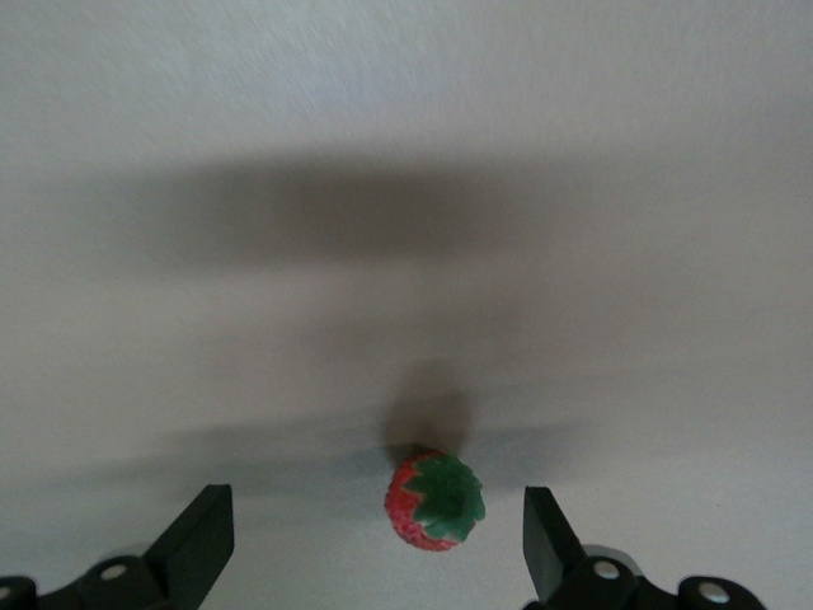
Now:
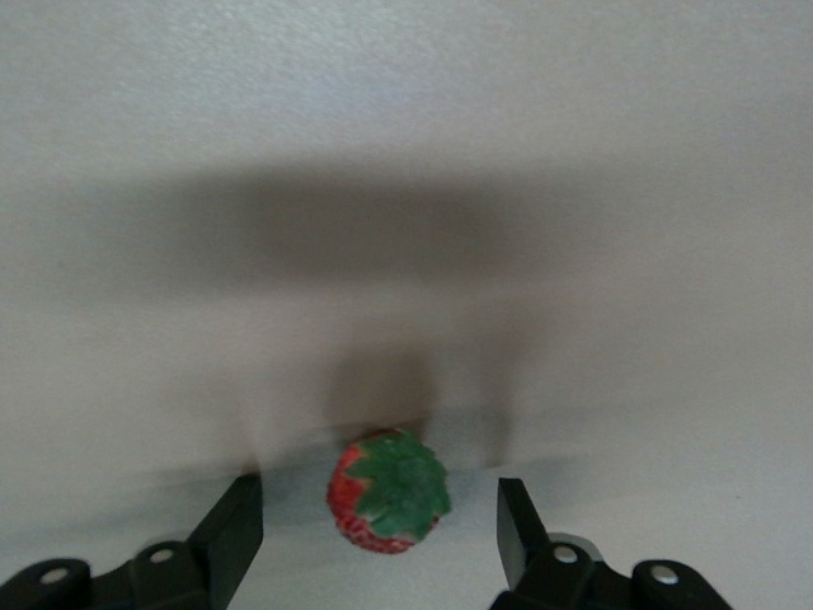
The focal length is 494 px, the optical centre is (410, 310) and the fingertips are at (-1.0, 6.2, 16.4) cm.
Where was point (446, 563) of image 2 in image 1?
[471, 555]
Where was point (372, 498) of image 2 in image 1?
[426, 508]
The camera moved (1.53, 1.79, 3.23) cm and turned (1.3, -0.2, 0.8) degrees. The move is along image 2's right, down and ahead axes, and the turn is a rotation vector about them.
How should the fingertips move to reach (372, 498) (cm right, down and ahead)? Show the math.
Match in image 1: (426, 508)
Lens distortion: small
With the camera's turn undone = (426, 508) rotated by (-1.3, 0.2, -0.8) degrees = (431, 521)
Shift in x = 431 - 372 = 59 px
Pixels from centre = 431 - 410 = 21 px
Depth = (focal length * move right - pixels from centre * move ahead) / shift = (494 * 1.53 - 21 * 3.23) / 59 = (755.82 - 67.83) / 59 = 687.99 / 59 = 11.7 cm
Right of the camera = (x - centre x) * depth / focal length = (372 - 410) * 11.7 / 494 = -0.9 cm
Down from the camera = (y - centre y) * depth / focal length = (498 - 310) * 11.7 / 494 = 4.5 cm
From the fingertips = (right, down, depth) - fingertips = (-0.9, 4.5, 11.7) - (-1.0, 6.2, 16.4) = (0.1, -1.7, -4.7) cm
Between the fingers? no
